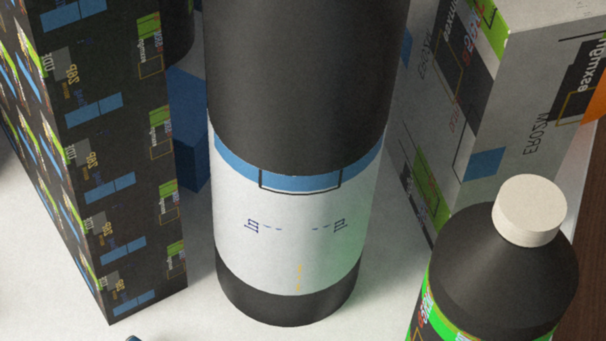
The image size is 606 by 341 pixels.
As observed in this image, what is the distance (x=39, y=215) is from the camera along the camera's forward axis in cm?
60.1

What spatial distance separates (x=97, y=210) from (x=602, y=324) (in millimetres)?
1279

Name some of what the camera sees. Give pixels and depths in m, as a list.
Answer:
- bottle (500, 269): 0.430 m

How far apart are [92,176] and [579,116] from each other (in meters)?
0.253

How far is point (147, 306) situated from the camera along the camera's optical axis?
0.565m

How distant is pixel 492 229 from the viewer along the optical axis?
0.431 meters

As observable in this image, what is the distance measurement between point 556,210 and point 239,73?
0.489 feet

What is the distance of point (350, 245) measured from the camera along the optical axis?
0.513m

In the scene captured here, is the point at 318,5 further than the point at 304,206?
No

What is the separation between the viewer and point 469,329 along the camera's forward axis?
1.482 feet

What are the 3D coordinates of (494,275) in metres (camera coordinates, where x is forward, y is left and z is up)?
(0.432, -0.086, -0.047)

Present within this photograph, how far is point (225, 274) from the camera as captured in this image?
552 mm

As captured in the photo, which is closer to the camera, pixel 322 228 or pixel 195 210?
pixel 322 228

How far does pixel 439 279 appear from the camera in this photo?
1.480ft

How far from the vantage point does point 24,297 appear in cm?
56.7

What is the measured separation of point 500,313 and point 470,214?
4.9 centimetres

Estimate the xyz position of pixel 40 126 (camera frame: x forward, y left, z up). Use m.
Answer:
(0.452, 0.124, 0.021)

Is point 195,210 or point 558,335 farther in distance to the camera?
point 558,335
